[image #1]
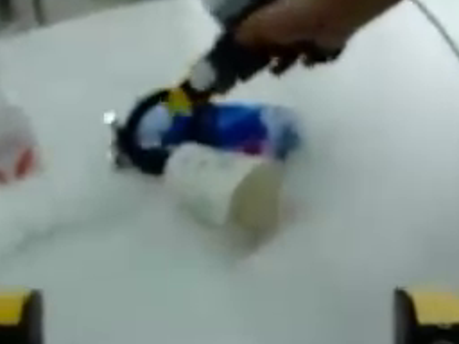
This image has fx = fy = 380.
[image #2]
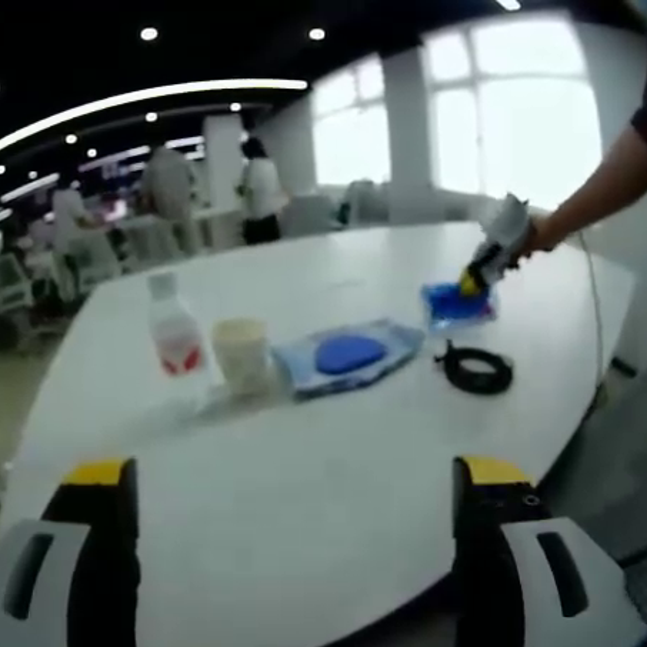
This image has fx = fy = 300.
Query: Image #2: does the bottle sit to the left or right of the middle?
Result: left
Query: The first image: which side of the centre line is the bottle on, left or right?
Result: left
